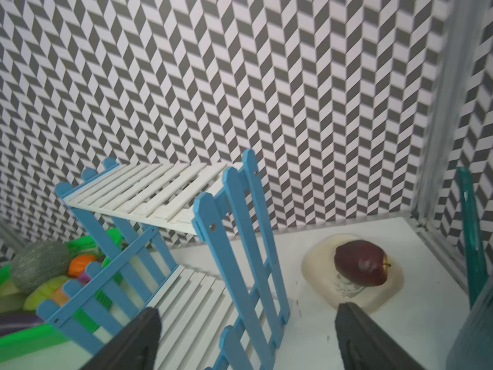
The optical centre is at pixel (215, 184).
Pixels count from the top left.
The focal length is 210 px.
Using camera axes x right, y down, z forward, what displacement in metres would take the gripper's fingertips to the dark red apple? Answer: [0.219, 0.063, 0.252]
